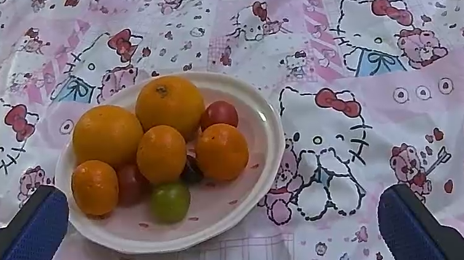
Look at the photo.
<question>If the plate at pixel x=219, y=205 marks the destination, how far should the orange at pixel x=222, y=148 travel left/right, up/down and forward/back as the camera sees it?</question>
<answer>Left: 3mm, down: 45mm and back: 6mm.</answer>
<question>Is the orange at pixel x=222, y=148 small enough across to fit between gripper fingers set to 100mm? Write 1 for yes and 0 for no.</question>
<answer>1</answer>
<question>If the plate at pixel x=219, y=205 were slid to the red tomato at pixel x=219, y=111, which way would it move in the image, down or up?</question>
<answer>Up.</answer>
